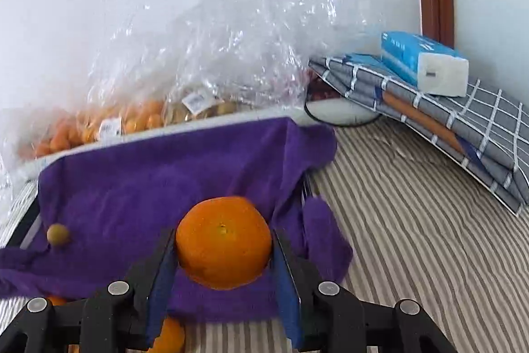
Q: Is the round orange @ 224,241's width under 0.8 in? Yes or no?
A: no
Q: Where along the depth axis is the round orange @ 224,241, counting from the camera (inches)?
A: 4.0
